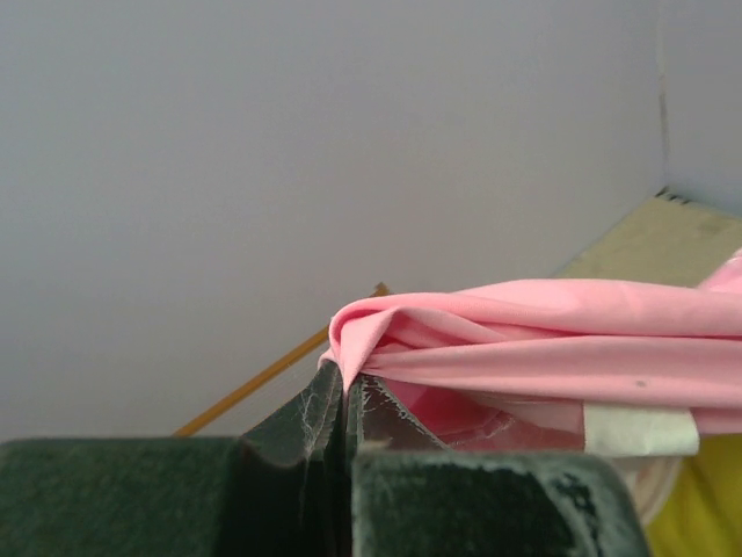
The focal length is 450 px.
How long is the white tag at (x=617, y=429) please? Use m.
0.037
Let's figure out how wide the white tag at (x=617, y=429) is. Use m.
0.016
